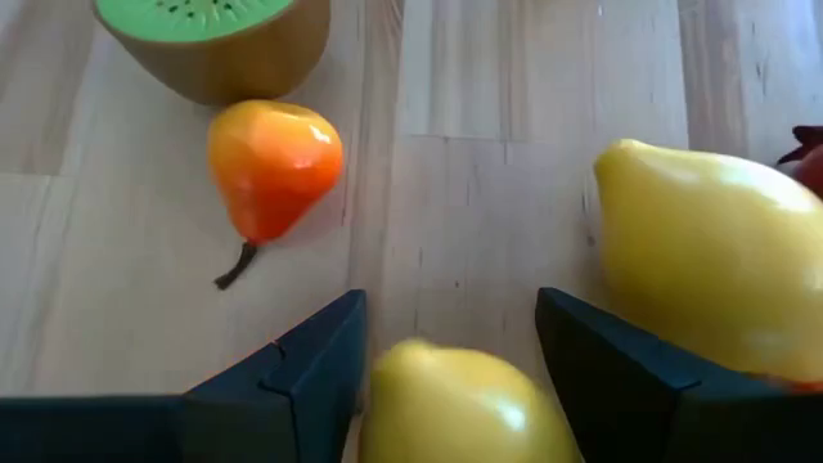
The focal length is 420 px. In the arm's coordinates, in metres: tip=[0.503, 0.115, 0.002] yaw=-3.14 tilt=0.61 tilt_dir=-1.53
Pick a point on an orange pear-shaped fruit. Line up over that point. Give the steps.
Orange pear-shaped fruit: at (274, 162)
Where the gripper would land: (460, 303)
Error right in the image ≈ -0.043 m
Error up in the image ≈ 0.028 m
Image right, in the arm's axes = (cos(yaw), sin(yaw)) = (cos(-3.14), sin(-3.14)) = (-1.000, -0.002)
Image up, in the arm's axes = (-sin(yaw), cos(yaw)) = (0.002, -1.000)
Move = error right × image right + error up × image up = -0.043 × (-1.000, -0.002) + 0.028 × (0.002, -1.000) = (0.043, -0.028) m
New position = tip + move = (0.503, 0.115) + (0.043, -0.028) = (0.546, 0.087) m
Length of the move = √(0.043² + (-0.028)²) = 0.051 m
Lined up before moving (within 0.02 m)? 0.051 ≥ 0.02, so no
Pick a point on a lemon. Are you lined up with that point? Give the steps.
Lemon: at (707, 257)
Where the gripper would land: (460, 303)
Error right in the image ≈ 0.045 m
Error up in the image ≈ 0.006 m
Image right, in the arm's axes = (cos(yaw), sin(yaw)) = (cos(-3.14), sin(-3.14)) = (-1.000, -0.002)
Image up, in the arm's axes = (-sin(yaw), cos(yaw)) = (0.002, -1.000)
Move = error right × image right + error up × image up = 0.045 × (-1.000, -0.002) + 0.006 × (0.002, -1.000) = (-0.045, -0.006) m
New position = tip + move = (0.503, 0.115) + (-0.045, -0.006) = (0.458, 0.109) m
Length of the move = √((-0.045)² + (-0.006)²) = 0.045 m
Lined up (within 0.02 m)? 0.045 ≥ 0.02, so no
